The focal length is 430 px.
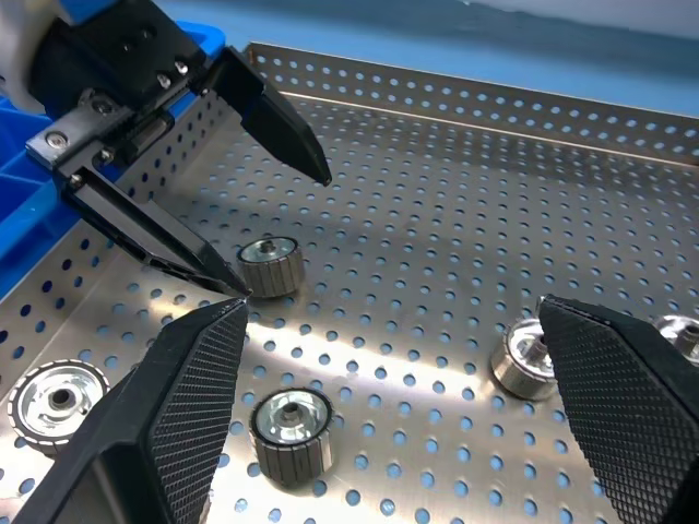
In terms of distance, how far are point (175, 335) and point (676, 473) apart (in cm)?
8.2

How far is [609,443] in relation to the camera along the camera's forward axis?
0.249 feet

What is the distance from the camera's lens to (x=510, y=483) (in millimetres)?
206

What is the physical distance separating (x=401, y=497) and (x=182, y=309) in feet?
0.52

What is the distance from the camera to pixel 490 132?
16.53 inches

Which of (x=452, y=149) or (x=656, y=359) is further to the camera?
(x=452, y=149)

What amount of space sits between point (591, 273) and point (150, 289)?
0.30 metres

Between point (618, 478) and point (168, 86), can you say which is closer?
point (618, 478)

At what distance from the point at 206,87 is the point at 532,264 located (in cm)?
24.1

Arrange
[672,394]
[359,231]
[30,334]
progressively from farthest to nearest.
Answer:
1. [359,231]
2. [30,334]
3. [672,394]

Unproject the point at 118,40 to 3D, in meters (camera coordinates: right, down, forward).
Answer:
(-0.085, -0.083, 0.161)

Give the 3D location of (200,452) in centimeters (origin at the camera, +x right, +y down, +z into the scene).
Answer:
(-2.4, 3.3, 7.3)

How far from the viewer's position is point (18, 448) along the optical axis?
0.20 m

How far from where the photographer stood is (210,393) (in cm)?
7.9

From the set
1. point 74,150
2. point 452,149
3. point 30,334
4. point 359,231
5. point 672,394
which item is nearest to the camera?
point 672,394

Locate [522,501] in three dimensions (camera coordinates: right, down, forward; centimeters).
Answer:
(8.4, 11.3, 20.1)

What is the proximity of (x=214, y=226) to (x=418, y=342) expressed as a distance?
0.16 metres

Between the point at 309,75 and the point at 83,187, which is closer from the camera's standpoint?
the point at 83,187

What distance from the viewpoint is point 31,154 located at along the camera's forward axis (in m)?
0.15

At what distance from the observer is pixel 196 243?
6.95 inches

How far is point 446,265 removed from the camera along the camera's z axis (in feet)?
0.99

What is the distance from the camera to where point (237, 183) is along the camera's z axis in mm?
339

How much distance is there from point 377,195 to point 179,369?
0.29 meters
